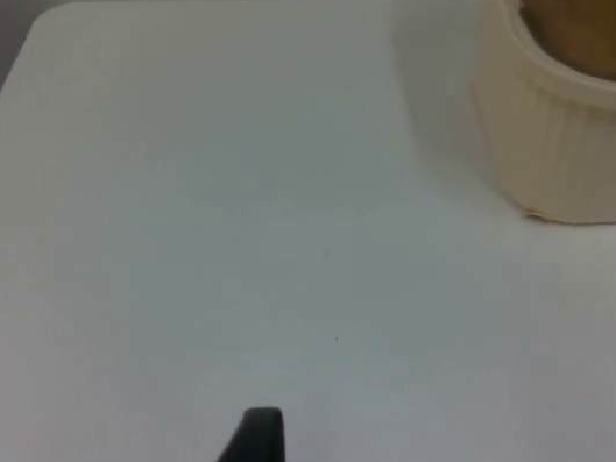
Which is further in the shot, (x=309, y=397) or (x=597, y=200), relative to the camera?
(x=597, y=200)

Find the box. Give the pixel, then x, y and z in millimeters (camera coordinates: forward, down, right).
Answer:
(576, 140), at (463, -58, 171)

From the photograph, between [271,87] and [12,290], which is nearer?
[12,290]

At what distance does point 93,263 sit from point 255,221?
0.396 ft

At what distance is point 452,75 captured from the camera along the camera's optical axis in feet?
2.16

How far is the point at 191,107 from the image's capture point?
2.091ft

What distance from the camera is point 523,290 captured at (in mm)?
484

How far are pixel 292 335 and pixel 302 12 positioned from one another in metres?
0.40

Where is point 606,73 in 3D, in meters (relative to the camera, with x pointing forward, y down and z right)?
(0.439, -0.094, 0.179)

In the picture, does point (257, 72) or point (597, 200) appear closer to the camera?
point (597, 200)

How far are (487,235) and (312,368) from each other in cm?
16.9

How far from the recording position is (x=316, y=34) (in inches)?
28.01

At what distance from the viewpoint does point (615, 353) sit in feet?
1.47

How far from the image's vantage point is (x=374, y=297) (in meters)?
0.48

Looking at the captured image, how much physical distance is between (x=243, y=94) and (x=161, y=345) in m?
0.27

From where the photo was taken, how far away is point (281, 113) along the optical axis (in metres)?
0.63

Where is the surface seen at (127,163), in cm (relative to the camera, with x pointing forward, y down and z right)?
(58.8, -5.5, -14.8)

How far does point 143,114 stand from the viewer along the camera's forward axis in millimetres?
632
